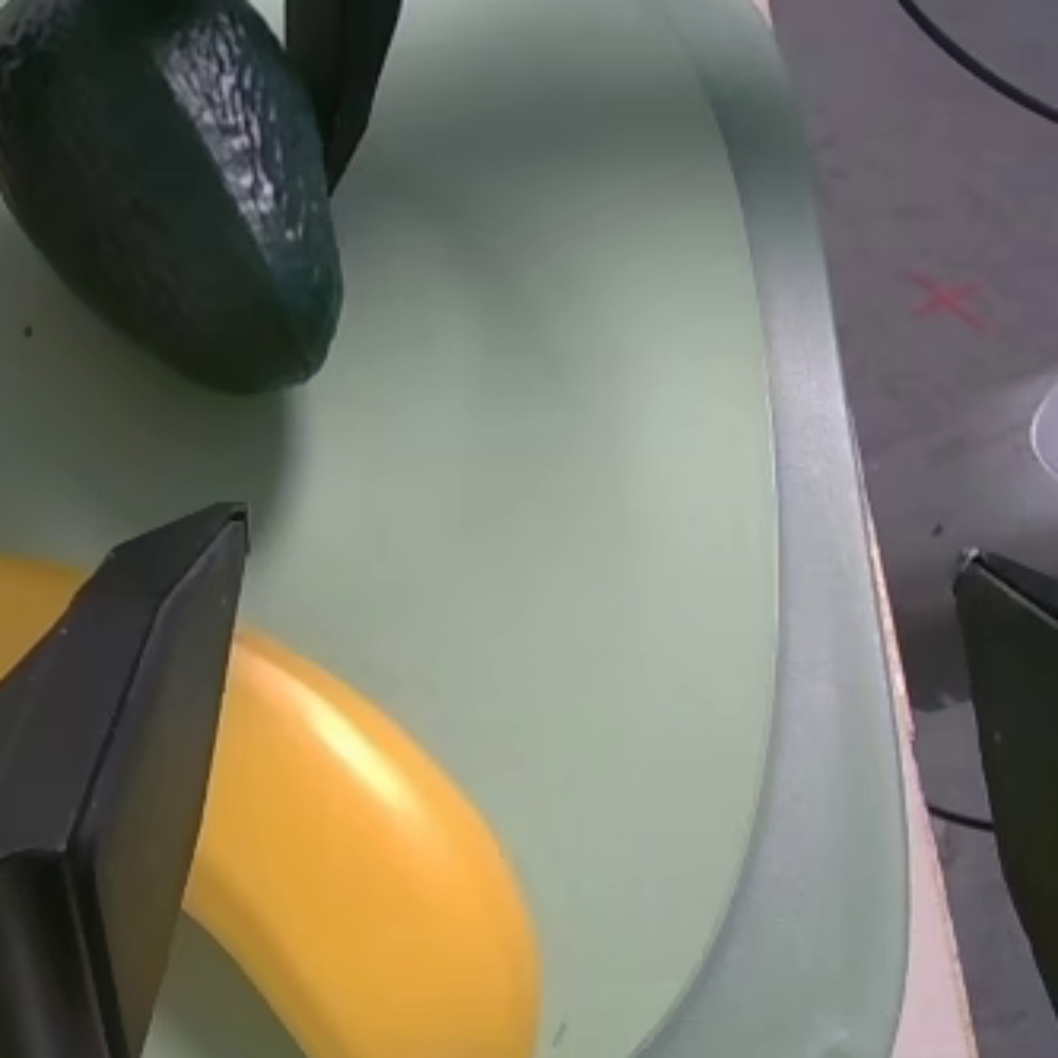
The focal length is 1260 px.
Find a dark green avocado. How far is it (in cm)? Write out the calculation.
Position in the image: (141, 103)
Endpoints: (34, 244), (310, 106)
Apparent size = sqrt((310 - 34)^2 + (244 - 106)^2) = 309 px
Real size: about 5.3 cm
Distance from the camera = focal length * real size / apparent size = 1260 * 5.3 / 309 = 21.6 cm
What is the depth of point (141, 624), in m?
0.10
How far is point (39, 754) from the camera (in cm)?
8.4
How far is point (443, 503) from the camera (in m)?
0.23
